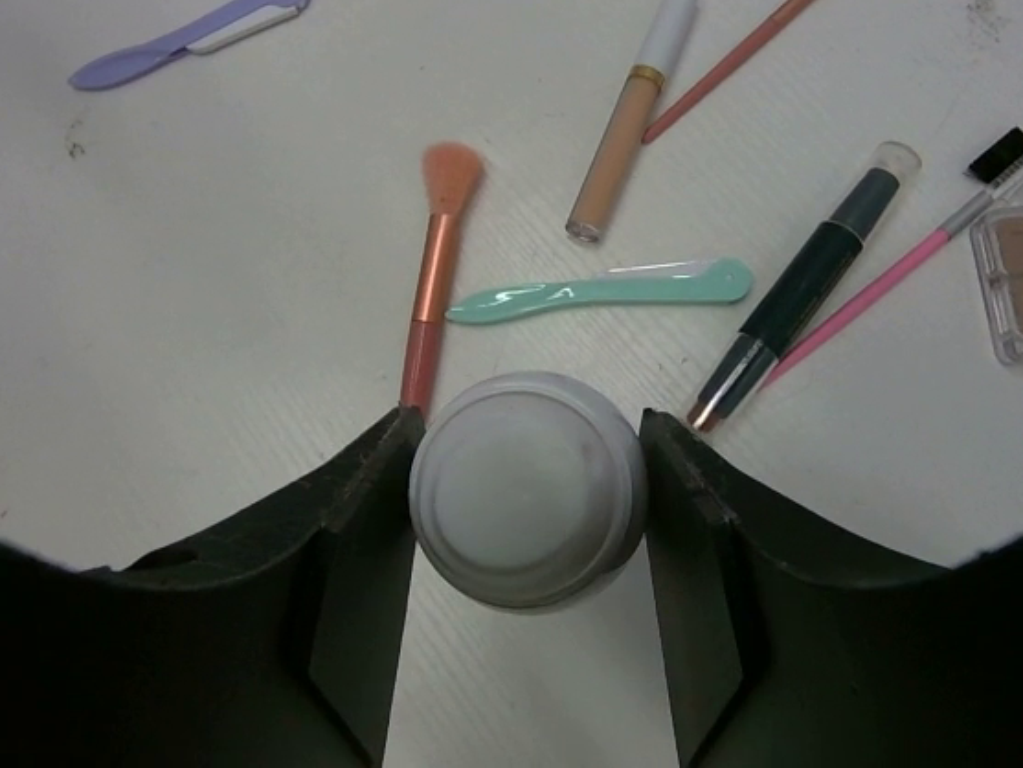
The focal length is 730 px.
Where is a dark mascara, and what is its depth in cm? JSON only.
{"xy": [812, 282], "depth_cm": 23.6}
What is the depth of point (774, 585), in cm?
6.3
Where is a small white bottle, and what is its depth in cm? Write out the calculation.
Pixel: (529, 485)
Opposite edges: (425, 551), (630, 425)
Size in the image = sqrt((630 - 425)^2 + (551 - 425)^2) = 241 px
Actual size ≈ 3.9 cm
Distance from the camera = focal length * actual size / size in the image = 730 * 3.9 / 241 = 11.8 cm
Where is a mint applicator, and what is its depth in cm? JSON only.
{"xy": [601, 293], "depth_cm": 25.3}
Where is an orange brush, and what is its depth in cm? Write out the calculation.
Pixel: (434, 265)
Opposite edges: (429, 411), (455, 144)
Size in the image = sqrt((455 - 429)^2 + (411 - 144)^2) = 268 px
Actual size ≈ 9.7 cm
Distance from the camera = focal length * actual size / size in the image = 730 * 9.7 / 268 = 26.4 cm
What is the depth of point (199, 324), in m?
0.268
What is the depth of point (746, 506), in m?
0.091
